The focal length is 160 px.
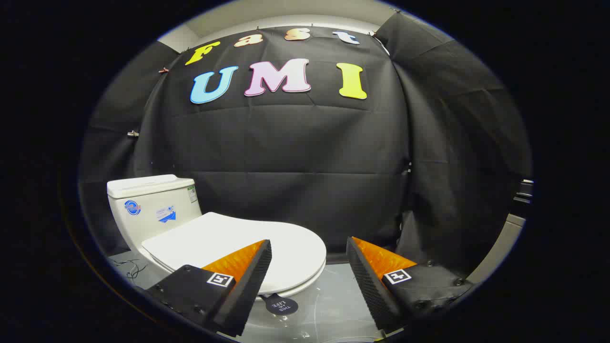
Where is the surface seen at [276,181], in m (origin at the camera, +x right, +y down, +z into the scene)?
(-0.154, 0.021, 0.731)

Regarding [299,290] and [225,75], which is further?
[225,75]

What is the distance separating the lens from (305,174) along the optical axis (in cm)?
74.0

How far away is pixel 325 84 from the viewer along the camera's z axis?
0.697 m

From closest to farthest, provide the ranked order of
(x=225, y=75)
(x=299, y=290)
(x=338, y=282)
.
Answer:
(x=299, y=290)
(x=338, y=282)
(x=225, y=75)

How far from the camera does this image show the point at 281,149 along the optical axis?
2.365 ft

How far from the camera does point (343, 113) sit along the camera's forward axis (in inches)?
28.61

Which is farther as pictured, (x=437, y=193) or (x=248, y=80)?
(x=248, y=80)

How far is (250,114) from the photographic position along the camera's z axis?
691 millimetres

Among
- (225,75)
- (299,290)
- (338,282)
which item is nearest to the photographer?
(299,290)

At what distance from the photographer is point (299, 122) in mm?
716

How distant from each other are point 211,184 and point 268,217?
0.357m

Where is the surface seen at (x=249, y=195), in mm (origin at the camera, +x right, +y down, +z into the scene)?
(-292, 100, 723)

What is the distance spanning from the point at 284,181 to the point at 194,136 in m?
0.585

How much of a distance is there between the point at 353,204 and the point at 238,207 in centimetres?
58.8

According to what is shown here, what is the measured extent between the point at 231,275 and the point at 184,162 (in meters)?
0.889

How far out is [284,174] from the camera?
0.731 metres

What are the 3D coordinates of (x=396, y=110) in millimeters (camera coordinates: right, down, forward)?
(513, -453, 737)

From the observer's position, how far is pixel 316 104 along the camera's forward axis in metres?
0.712

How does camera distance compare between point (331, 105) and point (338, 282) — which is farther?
point (331, 105)

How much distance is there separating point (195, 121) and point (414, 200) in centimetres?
134.2

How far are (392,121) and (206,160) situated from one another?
104.2 centimetres

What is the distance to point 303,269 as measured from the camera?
246mm
